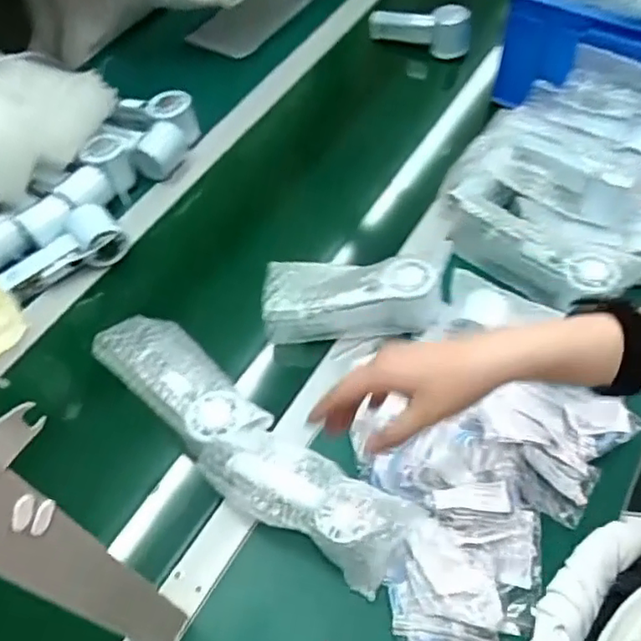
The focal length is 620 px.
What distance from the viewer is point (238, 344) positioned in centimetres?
151.2

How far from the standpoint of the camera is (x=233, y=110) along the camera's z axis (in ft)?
3.722

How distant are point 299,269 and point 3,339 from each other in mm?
342

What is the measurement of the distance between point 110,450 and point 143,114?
60.0cm

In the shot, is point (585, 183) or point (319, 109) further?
point (319, 109)

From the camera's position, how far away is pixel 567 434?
60.0cm

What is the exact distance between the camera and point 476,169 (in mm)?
756

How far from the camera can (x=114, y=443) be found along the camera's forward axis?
1131 mm

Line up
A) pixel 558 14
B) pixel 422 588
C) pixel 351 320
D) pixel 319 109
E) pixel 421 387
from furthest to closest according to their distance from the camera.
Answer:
pixel 319 109 > pixel 558 14 > pixel 351 320 > pixel 422 588 > pixel 421 387

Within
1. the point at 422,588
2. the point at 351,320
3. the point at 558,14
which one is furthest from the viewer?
the point at 558,14

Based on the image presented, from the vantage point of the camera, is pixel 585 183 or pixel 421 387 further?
pixel 585 183

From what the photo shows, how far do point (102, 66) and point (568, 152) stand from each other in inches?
30.04

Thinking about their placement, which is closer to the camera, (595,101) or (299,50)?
(595,101)

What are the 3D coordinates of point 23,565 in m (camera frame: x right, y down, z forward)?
(-0.140, 0.116, 0.287)

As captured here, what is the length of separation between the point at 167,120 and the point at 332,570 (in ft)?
2.022

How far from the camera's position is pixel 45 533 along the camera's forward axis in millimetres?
295

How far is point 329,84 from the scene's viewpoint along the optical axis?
3.429ft

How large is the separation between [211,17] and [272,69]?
0.170m

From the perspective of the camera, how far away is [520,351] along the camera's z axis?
1.287 ft

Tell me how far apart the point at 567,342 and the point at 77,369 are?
0.723 meters

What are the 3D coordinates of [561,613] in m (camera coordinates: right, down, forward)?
(0.195, 0.237, 0.480)

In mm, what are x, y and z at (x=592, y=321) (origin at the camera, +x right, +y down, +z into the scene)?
(178, 1, 401)

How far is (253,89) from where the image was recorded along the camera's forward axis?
44.04 inches
